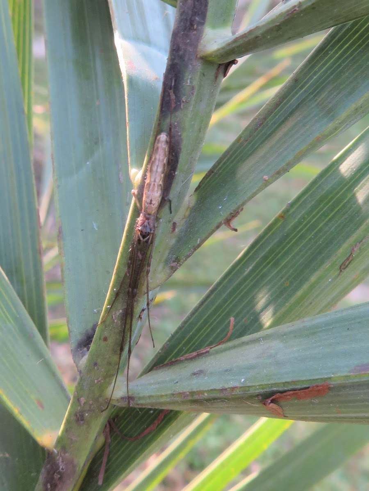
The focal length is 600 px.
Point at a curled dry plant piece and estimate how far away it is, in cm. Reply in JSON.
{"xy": [297, 395], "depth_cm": 19.0}
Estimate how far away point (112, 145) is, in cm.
27.8
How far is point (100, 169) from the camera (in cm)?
27.2
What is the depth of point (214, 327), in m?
0.248
